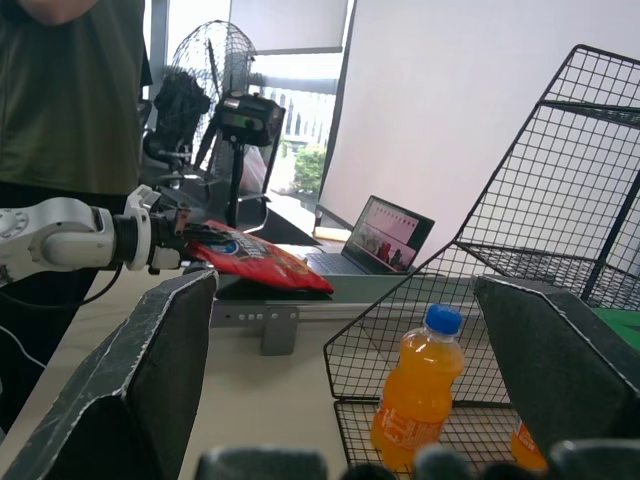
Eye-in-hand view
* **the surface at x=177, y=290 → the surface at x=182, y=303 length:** 0.4 centimetres
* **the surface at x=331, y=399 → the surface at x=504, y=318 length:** 39.1 centimetres
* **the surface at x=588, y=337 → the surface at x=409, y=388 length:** 29.0 centimetres
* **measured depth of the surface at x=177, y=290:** 8.0 centimetres
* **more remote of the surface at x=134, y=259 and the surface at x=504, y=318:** the surface at x=134, y=259
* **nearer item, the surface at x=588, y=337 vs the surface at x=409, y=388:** the surface at x=588, y=337
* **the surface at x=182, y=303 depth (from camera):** 7.8 centimetres
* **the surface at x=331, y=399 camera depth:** 44.4 centimetres
